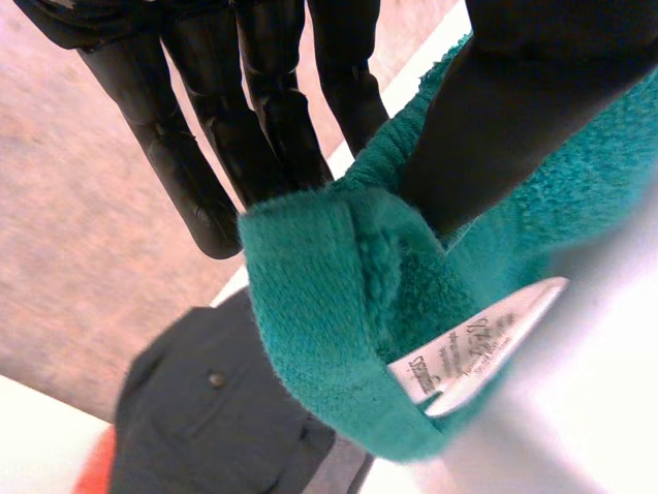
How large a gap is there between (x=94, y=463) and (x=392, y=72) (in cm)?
86.3

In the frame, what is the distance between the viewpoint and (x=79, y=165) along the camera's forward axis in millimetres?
632

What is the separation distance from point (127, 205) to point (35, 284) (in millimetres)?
186

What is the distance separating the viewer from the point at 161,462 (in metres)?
0.366

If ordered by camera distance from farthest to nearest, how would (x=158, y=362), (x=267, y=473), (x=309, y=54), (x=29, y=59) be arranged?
(x=309, y=54), (x=29, y=59), (x=158, y=362), (x=267, y=473)

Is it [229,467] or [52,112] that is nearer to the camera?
[229,467]

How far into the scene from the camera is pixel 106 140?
64.3 cm

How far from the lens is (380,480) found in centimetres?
29.1

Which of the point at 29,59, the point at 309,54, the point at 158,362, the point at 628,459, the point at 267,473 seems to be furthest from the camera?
the point at 309,54

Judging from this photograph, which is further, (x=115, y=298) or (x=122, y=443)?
(x=115, y=298)

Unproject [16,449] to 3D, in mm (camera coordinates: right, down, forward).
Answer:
(-432, 279, 553)

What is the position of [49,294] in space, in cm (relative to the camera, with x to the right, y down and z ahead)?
(-44.9, 7.5, 64.4)

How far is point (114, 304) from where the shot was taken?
0.690m

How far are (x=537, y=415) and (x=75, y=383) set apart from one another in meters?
0.721

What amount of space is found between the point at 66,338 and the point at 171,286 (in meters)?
0.183

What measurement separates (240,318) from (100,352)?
0.393 m

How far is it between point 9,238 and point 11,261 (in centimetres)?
3.7

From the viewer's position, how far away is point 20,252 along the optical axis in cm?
61.8

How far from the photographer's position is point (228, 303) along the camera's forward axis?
18.90 inches

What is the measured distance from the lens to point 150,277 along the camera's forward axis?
70.9 cm

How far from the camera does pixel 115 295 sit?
0.688 meters

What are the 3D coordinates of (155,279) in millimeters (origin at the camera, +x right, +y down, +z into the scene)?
(-306, 57, 713)

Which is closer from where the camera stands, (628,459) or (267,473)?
(628,459)
